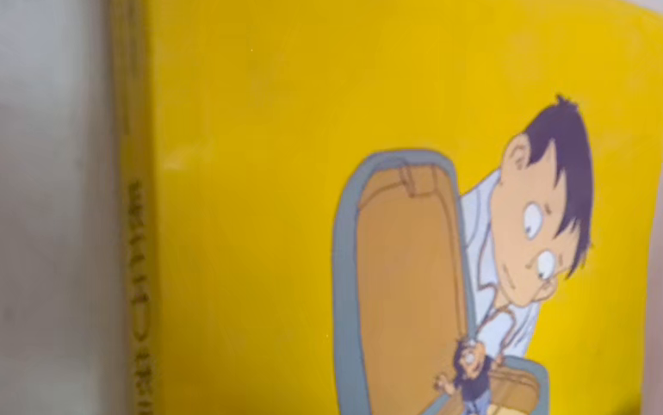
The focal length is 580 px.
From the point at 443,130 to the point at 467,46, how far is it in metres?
0.02

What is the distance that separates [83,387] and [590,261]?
4.88 inches

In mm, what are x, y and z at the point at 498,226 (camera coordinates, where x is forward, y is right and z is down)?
(123, 34, 5)

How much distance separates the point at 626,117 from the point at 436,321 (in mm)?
82

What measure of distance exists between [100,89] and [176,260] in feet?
0.08

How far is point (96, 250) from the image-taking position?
8.1cm

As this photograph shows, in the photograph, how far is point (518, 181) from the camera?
0.417 ft

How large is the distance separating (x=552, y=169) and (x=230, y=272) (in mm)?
85

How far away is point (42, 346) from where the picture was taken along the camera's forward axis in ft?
0.25

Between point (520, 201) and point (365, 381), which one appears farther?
point (520, 201)

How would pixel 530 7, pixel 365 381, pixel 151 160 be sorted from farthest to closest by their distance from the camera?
pixel 530 7 > pixel 365 381 > pixel 151 160

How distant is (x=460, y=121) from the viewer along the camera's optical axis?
0.11 meters

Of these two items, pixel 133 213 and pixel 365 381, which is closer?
pixel 133 213

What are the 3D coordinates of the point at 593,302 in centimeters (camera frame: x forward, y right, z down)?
(15.3, 6.8, 2.4)

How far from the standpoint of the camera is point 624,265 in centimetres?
16.3

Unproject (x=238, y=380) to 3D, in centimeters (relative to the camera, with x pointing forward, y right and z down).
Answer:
(8.2, -1.4, 2.4)

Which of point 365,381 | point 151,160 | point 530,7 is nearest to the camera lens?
point 151,160

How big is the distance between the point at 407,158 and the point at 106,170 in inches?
1.99

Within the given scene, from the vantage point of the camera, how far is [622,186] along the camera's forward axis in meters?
0.16

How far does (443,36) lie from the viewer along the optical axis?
0.11m

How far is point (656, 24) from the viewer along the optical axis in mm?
170

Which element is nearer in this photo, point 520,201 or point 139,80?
point 139,80

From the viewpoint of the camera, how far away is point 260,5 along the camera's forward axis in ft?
0.28
